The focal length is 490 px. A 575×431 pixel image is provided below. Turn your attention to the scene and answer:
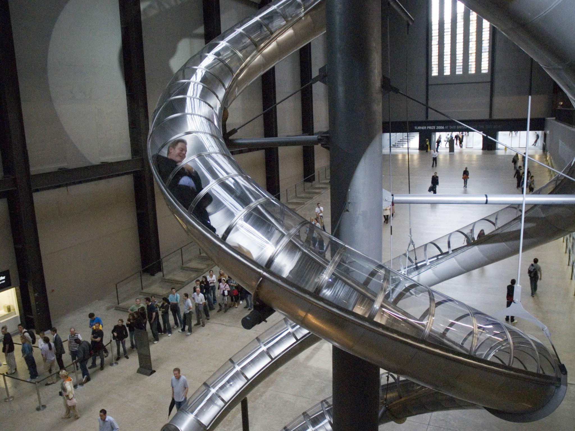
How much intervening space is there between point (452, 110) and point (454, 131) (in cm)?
303

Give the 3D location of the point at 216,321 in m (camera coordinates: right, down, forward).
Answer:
(-2.22, 3.31, 15.20)

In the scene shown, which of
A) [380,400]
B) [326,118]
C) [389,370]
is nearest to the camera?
[389,370]

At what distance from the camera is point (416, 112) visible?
33.6 m

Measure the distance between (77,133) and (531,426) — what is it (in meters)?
15.3

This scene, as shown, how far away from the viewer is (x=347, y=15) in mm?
5934

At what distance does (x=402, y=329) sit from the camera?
467 centimetres

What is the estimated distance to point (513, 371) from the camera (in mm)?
4531

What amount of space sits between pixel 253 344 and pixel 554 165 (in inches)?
984

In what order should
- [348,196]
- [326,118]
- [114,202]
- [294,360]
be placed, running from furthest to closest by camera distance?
[326,118]
[114,202]
[294,360]
[348,196]

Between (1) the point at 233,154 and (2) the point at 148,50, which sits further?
(1) the point at 233,154

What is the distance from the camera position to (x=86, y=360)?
474 inches

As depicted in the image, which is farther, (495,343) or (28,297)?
(28,297)

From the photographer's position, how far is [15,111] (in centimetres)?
1391

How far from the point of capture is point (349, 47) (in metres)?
5.98

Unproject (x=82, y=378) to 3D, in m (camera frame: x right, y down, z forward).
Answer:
(-5.11, 4.07, 12.22)

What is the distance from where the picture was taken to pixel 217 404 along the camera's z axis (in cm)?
833

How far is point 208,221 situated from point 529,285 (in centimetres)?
1422

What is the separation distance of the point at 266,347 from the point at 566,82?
6250 mm

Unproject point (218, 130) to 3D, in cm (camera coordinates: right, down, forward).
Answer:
(-98, -121, 699)

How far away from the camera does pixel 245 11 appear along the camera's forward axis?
25.6 meters

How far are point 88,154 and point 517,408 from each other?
1579 cm

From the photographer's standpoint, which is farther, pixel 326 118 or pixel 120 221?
pixel 326 118
